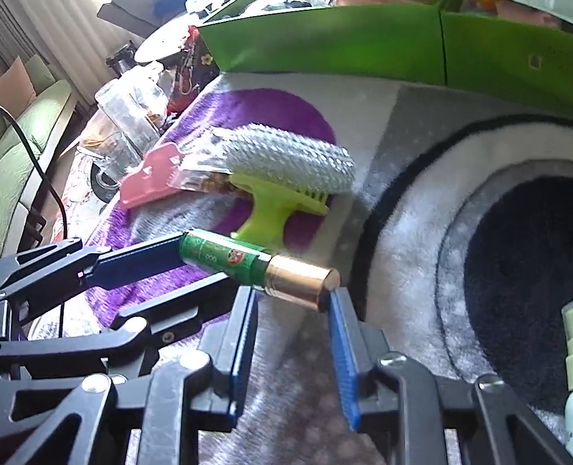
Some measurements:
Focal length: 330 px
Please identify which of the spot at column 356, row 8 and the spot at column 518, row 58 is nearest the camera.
The spot at column 518, row 58
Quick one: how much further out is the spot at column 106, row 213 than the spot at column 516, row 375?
172 mm
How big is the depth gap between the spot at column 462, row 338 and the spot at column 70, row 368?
46 mm
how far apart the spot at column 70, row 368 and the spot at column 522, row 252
204 mm
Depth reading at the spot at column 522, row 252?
139 mm
